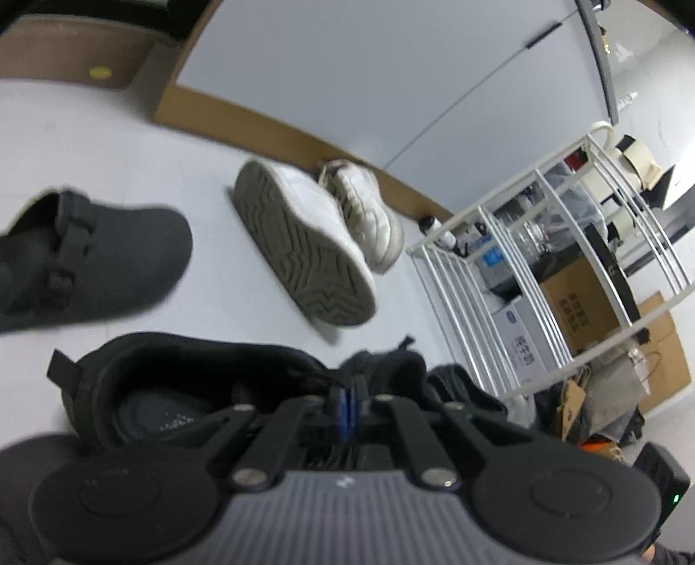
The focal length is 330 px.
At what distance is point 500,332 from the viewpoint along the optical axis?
894 mm

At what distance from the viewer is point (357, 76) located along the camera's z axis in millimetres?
455

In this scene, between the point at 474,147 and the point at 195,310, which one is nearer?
the point at 195,310

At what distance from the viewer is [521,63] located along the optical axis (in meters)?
0.45

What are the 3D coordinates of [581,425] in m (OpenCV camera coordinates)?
(0.832, 0.420, 0.854)

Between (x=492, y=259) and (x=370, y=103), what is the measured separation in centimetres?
62.5

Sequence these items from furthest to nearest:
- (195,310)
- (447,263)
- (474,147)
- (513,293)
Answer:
1. (513,293)
2. (447,263)
3. (474,147)
4. (195,310)

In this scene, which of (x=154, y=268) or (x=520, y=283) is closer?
(x=154, y=268)

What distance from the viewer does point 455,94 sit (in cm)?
52.3

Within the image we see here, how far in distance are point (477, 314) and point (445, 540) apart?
904mm

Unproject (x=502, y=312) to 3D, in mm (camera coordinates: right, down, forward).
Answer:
(470, 18, 887)

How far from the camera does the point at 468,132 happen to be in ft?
2.06

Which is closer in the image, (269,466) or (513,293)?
(269,466)

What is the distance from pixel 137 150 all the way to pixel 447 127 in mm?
610

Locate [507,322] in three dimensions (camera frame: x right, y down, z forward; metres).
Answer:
(0.485, 0.046, 0.880)

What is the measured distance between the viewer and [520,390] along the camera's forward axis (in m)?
0.56

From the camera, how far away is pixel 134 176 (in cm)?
35.5

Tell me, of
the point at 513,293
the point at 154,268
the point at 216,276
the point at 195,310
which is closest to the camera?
the point at 154,268

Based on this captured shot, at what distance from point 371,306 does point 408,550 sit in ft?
1.20

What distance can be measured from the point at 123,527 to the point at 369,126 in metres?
0.67

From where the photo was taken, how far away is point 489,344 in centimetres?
83.4

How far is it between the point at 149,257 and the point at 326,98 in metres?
0.42

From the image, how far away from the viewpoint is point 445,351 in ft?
2.20
